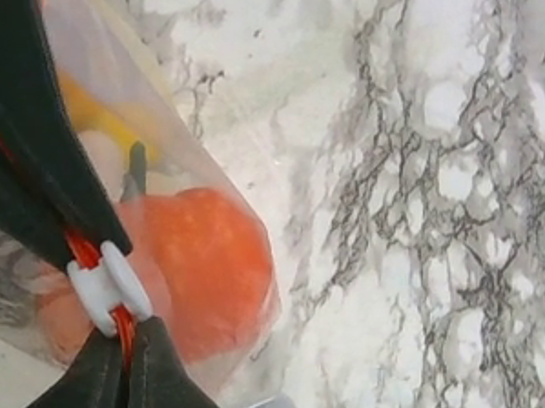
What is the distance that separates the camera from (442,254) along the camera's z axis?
41.4 cm

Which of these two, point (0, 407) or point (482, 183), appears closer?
point (0, 407)

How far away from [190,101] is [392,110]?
11.7 cm

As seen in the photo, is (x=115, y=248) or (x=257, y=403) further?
(x=257, y=403)

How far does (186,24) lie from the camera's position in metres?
0.41

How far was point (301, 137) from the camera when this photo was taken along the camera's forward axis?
0.41m

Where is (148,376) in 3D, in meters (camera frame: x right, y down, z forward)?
(-0.018, 0.025, 0.103)

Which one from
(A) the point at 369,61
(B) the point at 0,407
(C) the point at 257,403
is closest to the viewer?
(B) the point at 0,407

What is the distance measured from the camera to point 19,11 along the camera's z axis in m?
0.09

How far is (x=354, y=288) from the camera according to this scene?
0.40m

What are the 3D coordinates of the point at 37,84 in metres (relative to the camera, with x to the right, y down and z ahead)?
(-0.035, -0.018, 0.103)

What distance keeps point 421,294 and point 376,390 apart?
59 mm

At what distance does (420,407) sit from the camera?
392 millimetres

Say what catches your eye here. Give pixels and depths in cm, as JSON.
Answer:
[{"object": "white slider", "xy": [108, 290], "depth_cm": 12.9}]

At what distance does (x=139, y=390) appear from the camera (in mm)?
97

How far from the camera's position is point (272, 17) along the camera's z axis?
421mm

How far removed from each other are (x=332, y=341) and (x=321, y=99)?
0.14 metres

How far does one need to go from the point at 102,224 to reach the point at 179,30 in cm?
29.7
